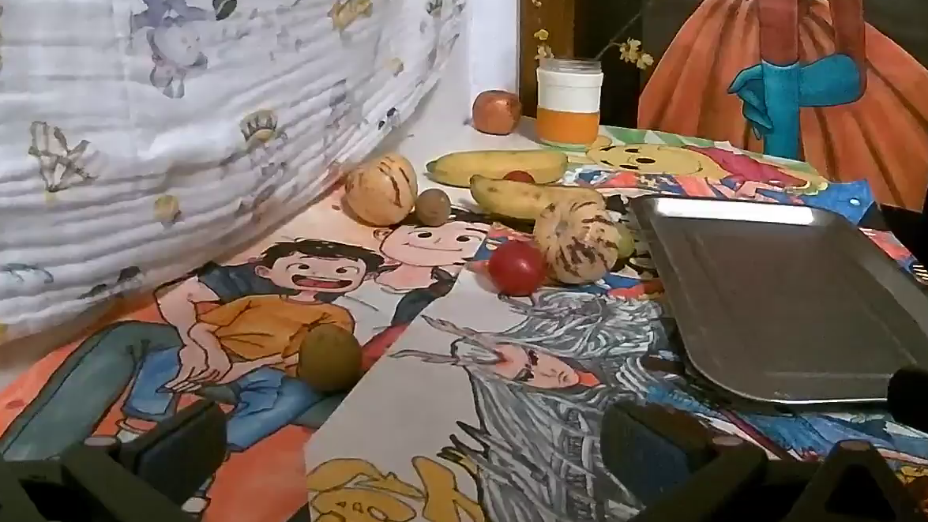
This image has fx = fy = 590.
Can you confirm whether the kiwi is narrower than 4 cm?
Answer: Yes
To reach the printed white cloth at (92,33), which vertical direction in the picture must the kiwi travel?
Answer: Up
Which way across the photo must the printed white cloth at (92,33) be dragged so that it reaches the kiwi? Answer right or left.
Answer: Right
